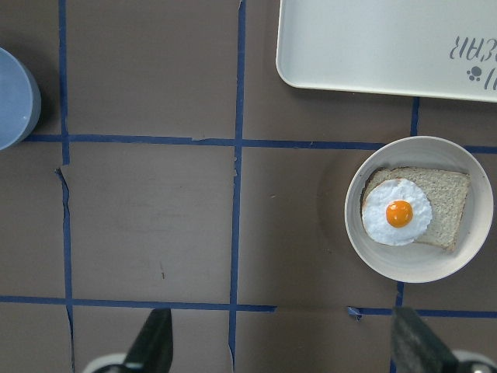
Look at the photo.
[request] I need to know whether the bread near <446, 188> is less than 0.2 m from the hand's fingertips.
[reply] no
